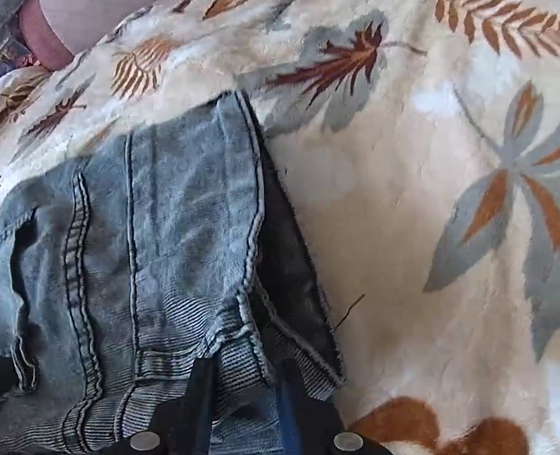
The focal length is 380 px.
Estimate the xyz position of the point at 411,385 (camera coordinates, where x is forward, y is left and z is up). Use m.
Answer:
(0.135, -0.054, -0.061)

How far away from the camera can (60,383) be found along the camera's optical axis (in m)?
0.15

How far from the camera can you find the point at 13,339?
0.17 m

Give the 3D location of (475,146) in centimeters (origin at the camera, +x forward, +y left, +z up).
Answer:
(18.4, -10.7, 4.6)

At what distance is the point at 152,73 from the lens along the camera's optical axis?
359 millimetres

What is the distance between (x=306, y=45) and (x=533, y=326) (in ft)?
0.88

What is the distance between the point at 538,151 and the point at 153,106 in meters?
0.31

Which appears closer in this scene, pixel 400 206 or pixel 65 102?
pixel 400 206

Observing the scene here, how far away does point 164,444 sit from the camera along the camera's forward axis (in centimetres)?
7.2

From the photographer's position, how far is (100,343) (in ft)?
0.51

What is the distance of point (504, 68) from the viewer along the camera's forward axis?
0.21m

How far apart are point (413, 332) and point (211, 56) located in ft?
0.88

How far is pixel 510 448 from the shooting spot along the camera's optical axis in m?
0.11

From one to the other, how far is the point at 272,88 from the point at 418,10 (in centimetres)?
15.4

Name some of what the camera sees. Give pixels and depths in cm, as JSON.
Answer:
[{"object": "jeans", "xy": [137, 254], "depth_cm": 17.4}]

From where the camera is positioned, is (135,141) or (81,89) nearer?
(135,141)

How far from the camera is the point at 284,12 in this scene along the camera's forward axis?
1.113 ft

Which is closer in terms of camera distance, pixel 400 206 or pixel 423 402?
pixel 423 402
